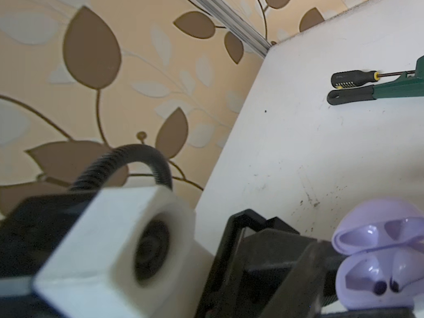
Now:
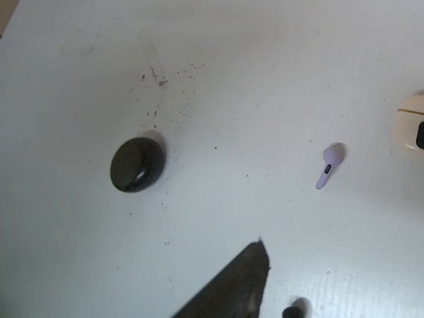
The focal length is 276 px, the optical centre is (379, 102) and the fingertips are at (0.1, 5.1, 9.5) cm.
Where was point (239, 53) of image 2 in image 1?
[372, 173]
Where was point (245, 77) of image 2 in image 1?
[379, 191]
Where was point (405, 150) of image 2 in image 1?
out of view
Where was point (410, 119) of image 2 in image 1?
out of view
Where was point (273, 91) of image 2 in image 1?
[403, 199]
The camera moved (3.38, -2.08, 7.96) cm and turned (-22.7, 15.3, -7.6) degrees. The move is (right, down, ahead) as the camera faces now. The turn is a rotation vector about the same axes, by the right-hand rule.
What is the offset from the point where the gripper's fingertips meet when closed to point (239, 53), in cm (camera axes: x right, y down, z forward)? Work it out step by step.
Same point in image 1: (372, 173)
Lens distortion: small
Without the rotation = (372, 173) rotated by (22.7, -15.3, 7.6) degrees = (294, 55)
Parallax in x = 294 - 239 = 55 px
Pixels from centre = 294 - 379 = -85 px
Depth = (focal length * move right - pixels from centre * move ahead) / parallax = (276 * 3.38 - (-85) * 7.96) / 55 = (932.88 - (-676.6)) / 55 = 1609.48 / 55 = 29.3 cm
Right of the camera ~ -14.8 cm
Down from the camera ~ -4.8 cm
Offset = (right, down, depth) - fingertips = (-14.8, -4.8, 29.3) - (0.1, 5.1, 9.5) = (-14.9, -9.9, 19.8) cm
Between the fingers? no
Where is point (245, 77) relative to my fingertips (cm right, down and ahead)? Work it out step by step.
Same point in image 1: (379, 191)
Lens distortion: small
Without the rotation = (379, 191) rotated by (22.7, -15.3, 7.6) degrees = (300, 74)
Parallax in x = 300 - 245 = 55 px
Pixels from centre = 300 - 379 = -79 px
Depth = (focal length * move right - pixels from centre * move ahead) / parallax = (276 * 3.38 - (-79) * 7.96) / 55 = (932.88 - (-628.84)) / 55 = 1561.72 / 55 = 28.4 cm
Right of the camera ~ -13.8 cm
Down from the camera ~ -2.4 cm
Offset = (right, down, depth) - fingertips = (-13.8, -2.4, 28.4) - (0.1, 5.1, 9.5) = (-13.9, -7.5, 18.9) cm
Between the fingers? no
